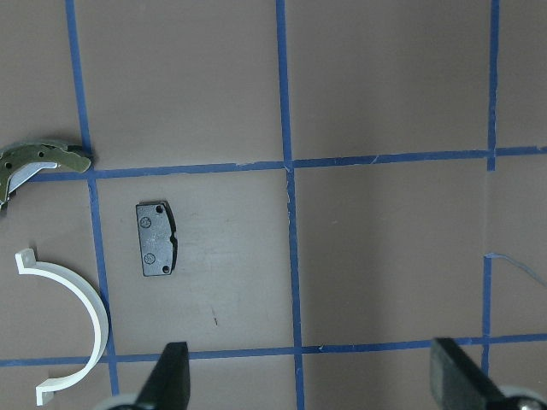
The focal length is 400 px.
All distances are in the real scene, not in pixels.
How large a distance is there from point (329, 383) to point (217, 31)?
45.7 centimetres

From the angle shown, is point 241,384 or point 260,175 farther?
point 241,384

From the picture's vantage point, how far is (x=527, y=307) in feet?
1.64

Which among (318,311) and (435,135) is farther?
(318,311)

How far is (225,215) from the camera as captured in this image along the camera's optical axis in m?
0.48

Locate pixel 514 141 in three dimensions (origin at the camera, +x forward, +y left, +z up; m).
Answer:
(0.470, -0.284, 0.078)

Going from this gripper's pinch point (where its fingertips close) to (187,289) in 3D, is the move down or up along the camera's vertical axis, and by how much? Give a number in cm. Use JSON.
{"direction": "down", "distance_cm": 4.7}

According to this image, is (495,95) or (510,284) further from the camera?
(510,284)

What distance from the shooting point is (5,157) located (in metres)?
0.46

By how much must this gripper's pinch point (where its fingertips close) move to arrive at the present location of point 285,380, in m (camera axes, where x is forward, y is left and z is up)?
(0.355, 0.000, -0.169)

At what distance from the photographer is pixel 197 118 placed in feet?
1.53

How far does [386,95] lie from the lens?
1.519 ft

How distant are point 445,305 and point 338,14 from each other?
376mm

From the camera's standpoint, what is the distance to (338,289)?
0.50 metres

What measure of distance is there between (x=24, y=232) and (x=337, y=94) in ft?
1.36

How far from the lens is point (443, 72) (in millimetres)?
459

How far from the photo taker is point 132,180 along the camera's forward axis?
47.8cm

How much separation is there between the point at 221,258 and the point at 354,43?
298 millimetres

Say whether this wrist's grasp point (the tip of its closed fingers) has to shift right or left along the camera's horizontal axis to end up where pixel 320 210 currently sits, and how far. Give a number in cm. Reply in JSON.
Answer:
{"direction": "right", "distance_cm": 4.3}

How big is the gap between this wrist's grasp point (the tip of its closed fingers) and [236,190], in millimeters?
334

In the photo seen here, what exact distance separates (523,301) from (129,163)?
20.40 inches

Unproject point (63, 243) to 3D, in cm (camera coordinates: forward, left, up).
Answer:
(48.9, 26.2, -4.5)

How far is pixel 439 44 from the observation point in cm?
45.4

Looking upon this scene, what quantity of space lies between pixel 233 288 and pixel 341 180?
189 mm

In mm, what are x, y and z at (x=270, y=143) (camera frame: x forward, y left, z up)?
(471, 6, 76)
